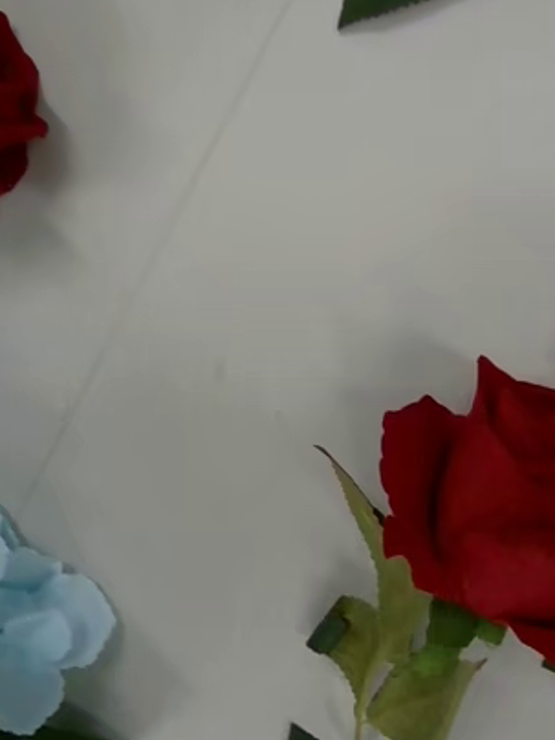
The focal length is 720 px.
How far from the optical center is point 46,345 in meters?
0.291

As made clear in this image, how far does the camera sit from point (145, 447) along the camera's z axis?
27.7 cm

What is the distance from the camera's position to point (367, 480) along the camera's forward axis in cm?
24.3

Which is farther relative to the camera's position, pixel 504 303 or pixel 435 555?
pixel 504 303

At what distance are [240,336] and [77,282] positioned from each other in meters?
0.071

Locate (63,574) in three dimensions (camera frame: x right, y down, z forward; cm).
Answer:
(-8.7, 8.3, 29.2)

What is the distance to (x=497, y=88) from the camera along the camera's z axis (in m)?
0.219

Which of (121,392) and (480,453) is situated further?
(121,392)

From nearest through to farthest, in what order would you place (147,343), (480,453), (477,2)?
(480,453) < (477,2) < (147,343)

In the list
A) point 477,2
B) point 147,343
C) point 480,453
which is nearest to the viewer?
point 480,453

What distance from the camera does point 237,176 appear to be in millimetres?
254

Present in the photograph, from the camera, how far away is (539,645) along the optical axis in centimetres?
17.1

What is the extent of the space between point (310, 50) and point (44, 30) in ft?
0.348

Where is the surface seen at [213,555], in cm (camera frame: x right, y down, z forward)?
(-2.4, 7.0, 26.9)

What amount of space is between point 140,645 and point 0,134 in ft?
0.643

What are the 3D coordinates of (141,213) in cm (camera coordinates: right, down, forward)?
(-4.9, -5.6, 26.9)

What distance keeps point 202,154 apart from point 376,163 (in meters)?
0.063

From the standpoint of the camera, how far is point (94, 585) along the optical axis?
29.2cm

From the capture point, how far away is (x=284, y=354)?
0.252 meters

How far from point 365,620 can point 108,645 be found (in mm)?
117

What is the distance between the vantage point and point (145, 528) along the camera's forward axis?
280 millimetres

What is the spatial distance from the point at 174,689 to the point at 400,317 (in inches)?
6.78

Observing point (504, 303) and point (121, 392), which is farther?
point (121, 392)
